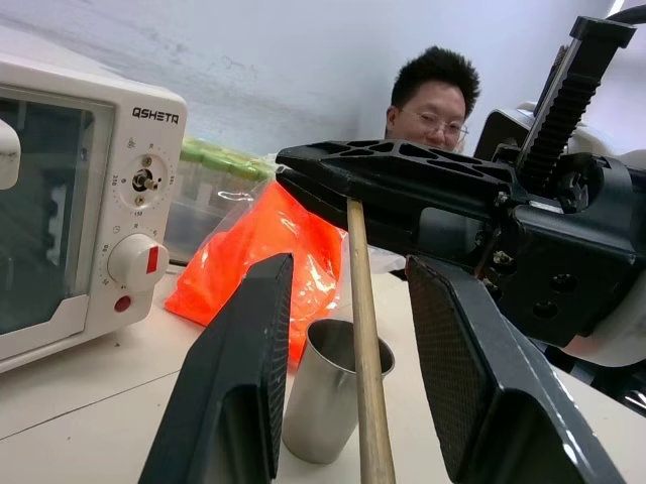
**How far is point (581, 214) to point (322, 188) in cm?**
7.3 cm

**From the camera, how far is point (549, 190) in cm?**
12.8 cm

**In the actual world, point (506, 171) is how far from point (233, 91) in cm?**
65.3 cm

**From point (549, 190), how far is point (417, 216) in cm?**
5.1 cm

